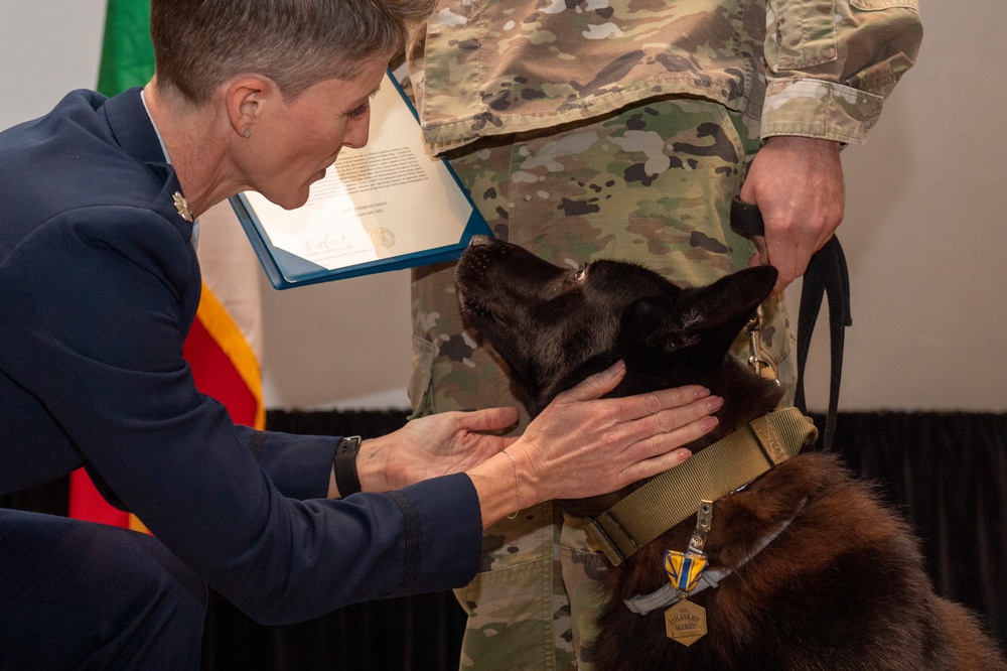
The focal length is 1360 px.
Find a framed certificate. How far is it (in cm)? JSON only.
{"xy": [366, 208], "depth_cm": 130.1}
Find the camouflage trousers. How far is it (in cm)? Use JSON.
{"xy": [579, 221], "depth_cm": 123.8}
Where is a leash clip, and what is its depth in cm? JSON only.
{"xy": [758, 351], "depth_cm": 118.4}
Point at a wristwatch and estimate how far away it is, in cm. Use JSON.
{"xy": [346, 465], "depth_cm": 125.5}
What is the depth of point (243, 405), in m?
1.703
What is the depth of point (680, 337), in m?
1.105
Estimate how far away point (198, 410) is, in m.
1.010
